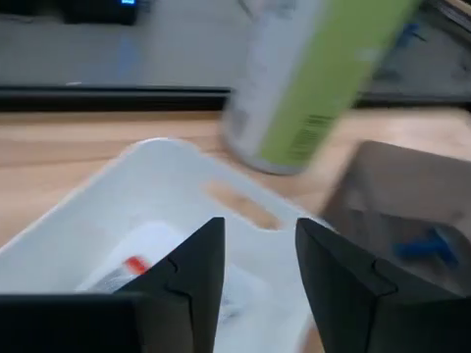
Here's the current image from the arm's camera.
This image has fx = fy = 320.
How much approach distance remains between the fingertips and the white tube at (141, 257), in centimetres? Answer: 9.4 cm
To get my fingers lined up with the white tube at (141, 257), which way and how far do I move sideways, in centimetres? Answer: 7.5 cm to the left
